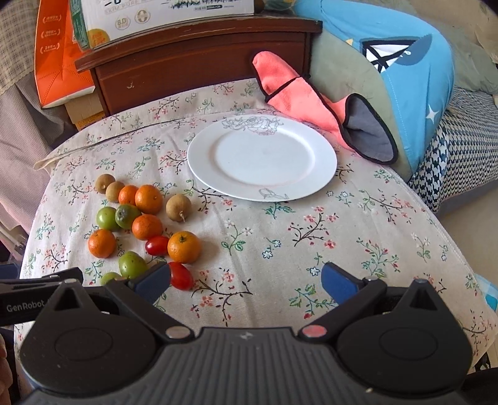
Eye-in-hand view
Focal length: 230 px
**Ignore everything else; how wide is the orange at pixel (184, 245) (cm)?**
Probably around 3.2 centimetres.

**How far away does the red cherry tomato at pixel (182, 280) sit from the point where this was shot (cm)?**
The camera is 19.3 centimetres from the red cherry tomato at pixel (182, 280).

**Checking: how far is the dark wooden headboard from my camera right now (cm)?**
I'd estimate 34.8 centimetres.

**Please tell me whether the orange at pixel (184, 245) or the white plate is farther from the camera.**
Looks like the white plate.

